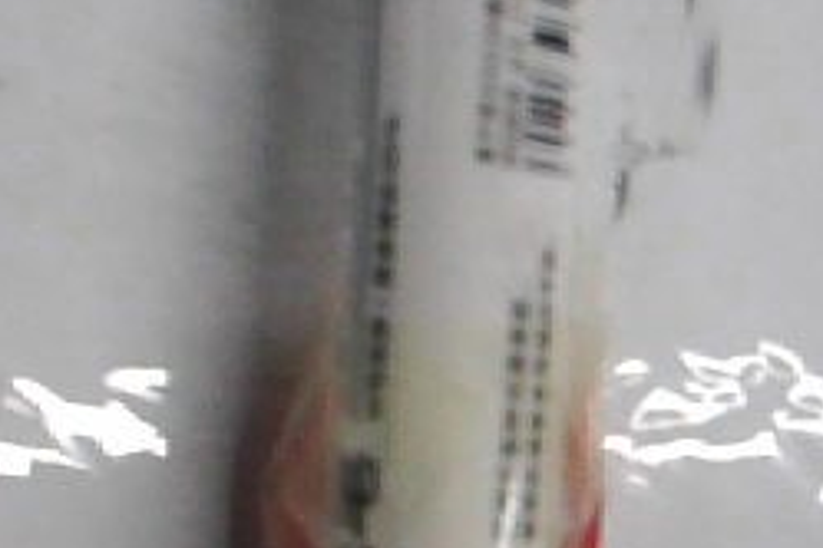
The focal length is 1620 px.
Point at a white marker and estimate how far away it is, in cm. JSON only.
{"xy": [474, 338], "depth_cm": 11.3}
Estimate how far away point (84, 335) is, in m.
0.12
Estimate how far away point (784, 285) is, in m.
0.15
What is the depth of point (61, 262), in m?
0.12
